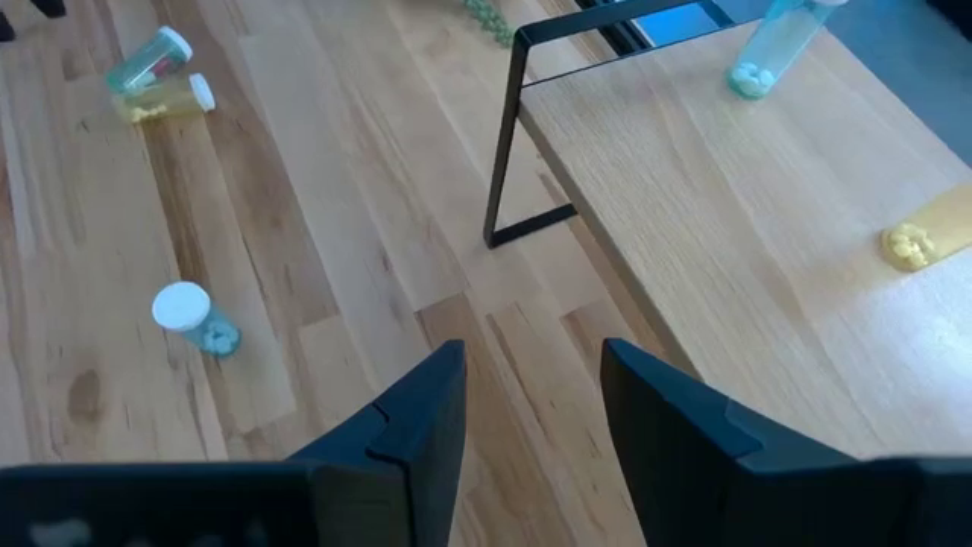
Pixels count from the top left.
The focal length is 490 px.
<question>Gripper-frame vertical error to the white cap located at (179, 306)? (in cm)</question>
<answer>5.2 cm down</answer>
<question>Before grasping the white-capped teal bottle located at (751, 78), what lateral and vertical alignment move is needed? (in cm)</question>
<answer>11.7 cm right, 6.2 cm up</answer>
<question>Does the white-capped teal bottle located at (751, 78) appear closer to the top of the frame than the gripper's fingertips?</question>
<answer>Yes</answer>
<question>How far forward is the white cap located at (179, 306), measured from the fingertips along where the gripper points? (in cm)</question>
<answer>14.2 cm</answer>
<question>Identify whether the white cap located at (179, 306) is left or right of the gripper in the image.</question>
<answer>Left</answer>
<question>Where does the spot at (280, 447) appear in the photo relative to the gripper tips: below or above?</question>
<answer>Below</answer>
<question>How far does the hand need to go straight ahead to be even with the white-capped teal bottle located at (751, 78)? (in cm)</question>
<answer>17.0 cm</answer>
